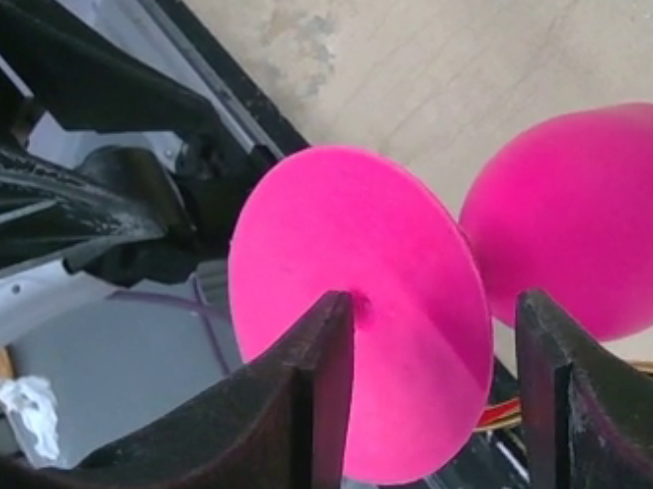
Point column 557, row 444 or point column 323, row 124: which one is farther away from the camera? Point column 323, row 124 is further away.
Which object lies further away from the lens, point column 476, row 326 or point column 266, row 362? That would be point column 476, row 326.
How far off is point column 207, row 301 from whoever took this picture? Its depth is about 67.9 cm.
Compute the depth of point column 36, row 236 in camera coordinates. Point column 36, row 236 sits about 28.8 cm away.
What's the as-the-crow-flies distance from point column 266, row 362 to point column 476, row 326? Looks like 4.3 cm.
